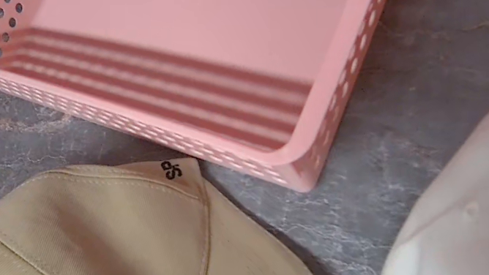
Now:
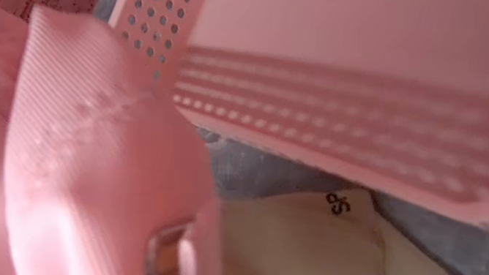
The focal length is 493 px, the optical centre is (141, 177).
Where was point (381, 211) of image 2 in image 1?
[206, 176]
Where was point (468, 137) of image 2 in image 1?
[272, 112]
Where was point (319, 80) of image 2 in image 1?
[155, 63]
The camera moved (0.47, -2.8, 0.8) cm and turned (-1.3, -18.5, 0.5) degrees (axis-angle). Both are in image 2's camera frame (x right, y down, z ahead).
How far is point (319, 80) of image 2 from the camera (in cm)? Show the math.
Same point in image 1: (155, 63)
Lens distortion: small, but non-square pixels can throw off triangulation
Depth ≈ 35.8 cm
